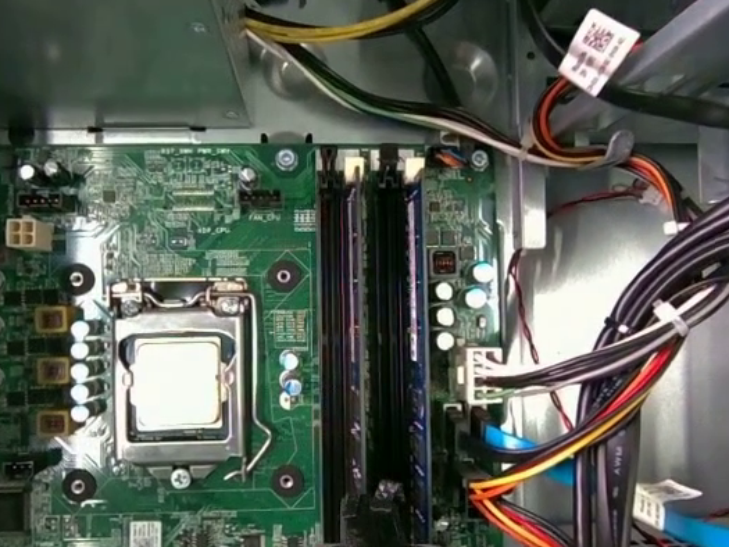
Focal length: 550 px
Camera distance of the surface at (x=650, y=290), in cm? Answer in JSON. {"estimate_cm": 16.5}
What distance separates the surface at (x=160, y=537) from the camera, in cm? Answer in JSON. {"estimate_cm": 19.0}
At what distance from the camera does the surface at (x=253, y=114) appear, in cm? Answer in JSON. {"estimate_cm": 21.2}
Does the surface at (x=633, y=253) appear deeper in the image than the surface at (x=449, y=160)? Answer in JSON. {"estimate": true}
